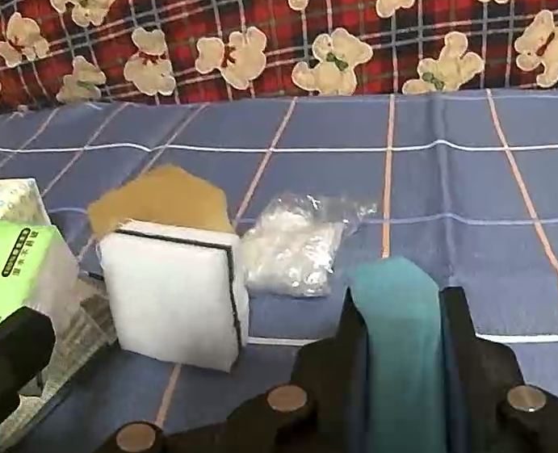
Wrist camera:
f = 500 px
Q1. Estimate how far from the lens the spot at (26, 155) is. In cm, please. Leave out the unit.
A1. 43.6

Q2. Compute the depth difference, the spot at (72, 238) minus the spot at (178, 222). In cm, please. Leave out the unit.
A2. 6.9

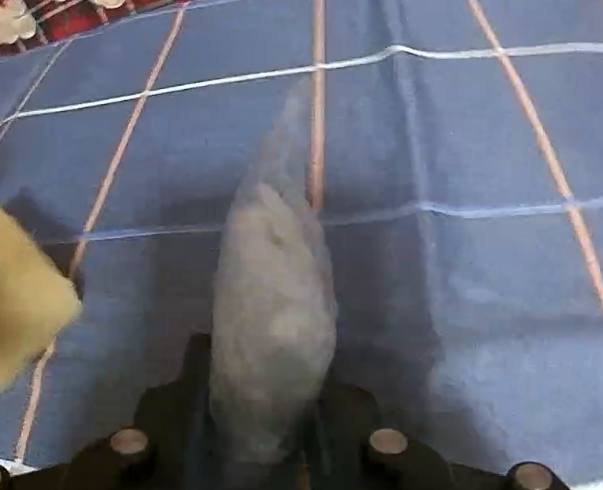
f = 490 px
Q3. Estimate how far from the lens the spot at (305, 142) is. In cm, please. Leave out the unit.
A3. 18.5

Q4. Compute the depth difference, the spot at (264, 124) minus the spot at (371, 290). In cm, please. Leave out the unit.
A4. 5.7

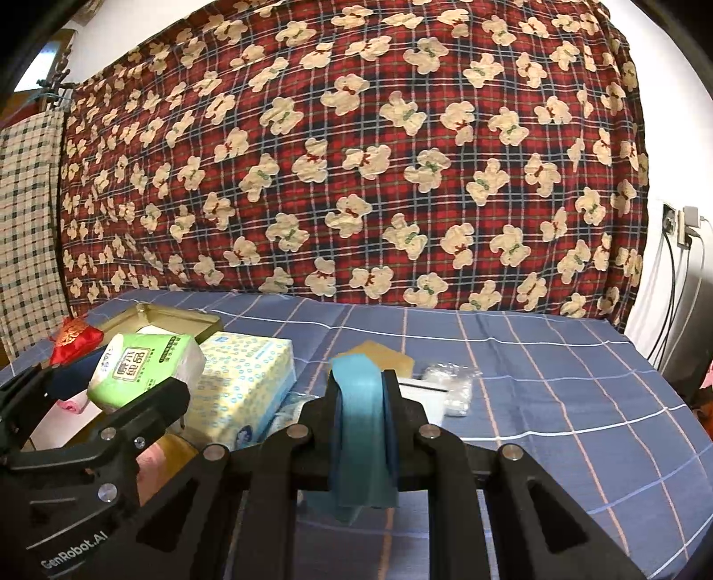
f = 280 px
Q5. Estimate how far from the lens the spot at (271, 281) is. In cm, please. Leave out the unit.
A5. 50.1

Q6. Compute the depth difference, the spot at (428, 271) minus the spot at (436, 128). In cm, please. Leave out the unit.
A6. 10.7

